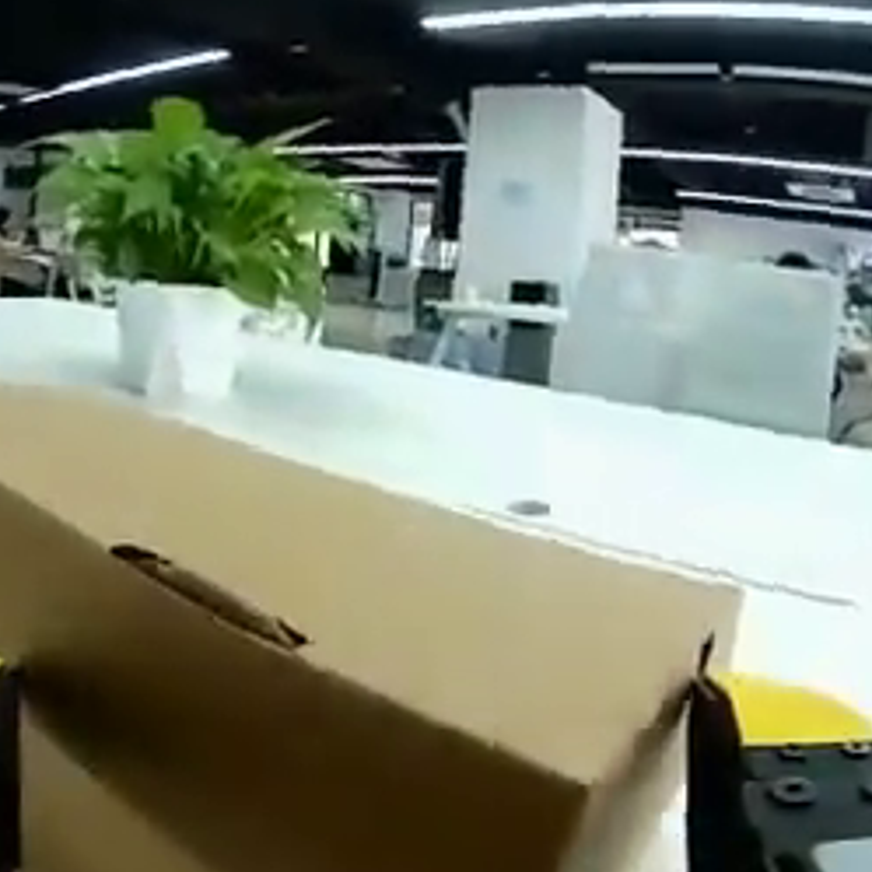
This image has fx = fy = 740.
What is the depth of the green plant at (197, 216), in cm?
82.2
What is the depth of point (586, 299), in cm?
117.3
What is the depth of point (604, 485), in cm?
62.4
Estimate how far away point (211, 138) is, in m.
0.786
